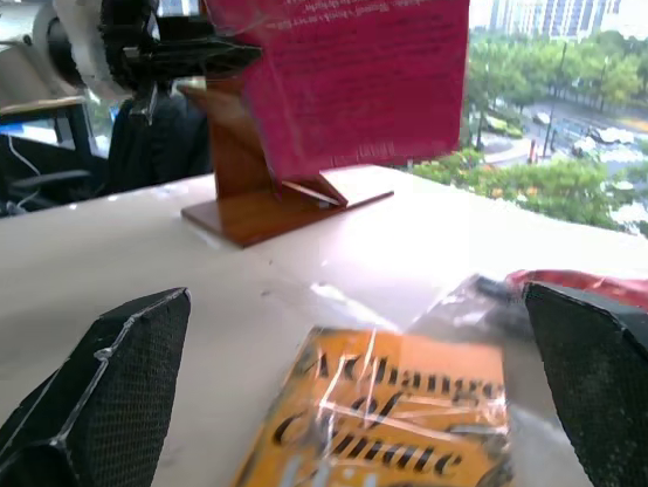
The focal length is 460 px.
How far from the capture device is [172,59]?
306 millimetres

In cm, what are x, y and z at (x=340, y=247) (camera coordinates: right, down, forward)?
(1.9, 0.5, 53.4)

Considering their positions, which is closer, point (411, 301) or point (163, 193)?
point (411, 301)

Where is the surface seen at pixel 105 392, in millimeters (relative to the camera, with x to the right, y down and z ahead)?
(-31, 21, 64)

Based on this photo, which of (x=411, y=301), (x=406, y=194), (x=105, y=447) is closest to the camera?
(x=105, y=447)

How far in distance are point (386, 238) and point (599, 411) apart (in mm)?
477

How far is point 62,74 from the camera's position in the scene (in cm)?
31.8

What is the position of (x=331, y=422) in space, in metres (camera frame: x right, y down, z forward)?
(0.004, 0.107, 0.276)

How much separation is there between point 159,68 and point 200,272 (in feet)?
0.800

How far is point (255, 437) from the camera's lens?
30.0 cm

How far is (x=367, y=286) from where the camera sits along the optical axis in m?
0.452

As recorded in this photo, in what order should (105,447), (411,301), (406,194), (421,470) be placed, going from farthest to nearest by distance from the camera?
(406,194) → (411,301) → (421,470) → (105,447)

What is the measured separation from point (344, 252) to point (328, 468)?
29.8 cm

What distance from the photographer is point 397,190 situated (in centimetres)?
70.0

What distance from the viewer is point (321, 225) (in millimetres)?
595

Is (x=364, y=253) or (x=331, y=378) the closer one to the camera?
(x=331, y=378)

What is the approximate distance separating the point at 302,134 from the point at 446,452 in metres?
0.228

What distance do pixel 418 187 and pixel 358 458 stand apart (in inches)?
20.12

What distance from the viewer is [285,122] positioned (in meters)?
0.335

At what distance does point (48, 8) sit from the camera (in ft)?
1.027

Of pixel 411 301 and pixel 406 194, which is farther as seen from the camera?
pixel 406 194

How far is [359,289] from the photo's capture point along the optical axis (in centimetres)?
44.9

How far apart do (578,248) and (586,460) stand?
19.42 inches
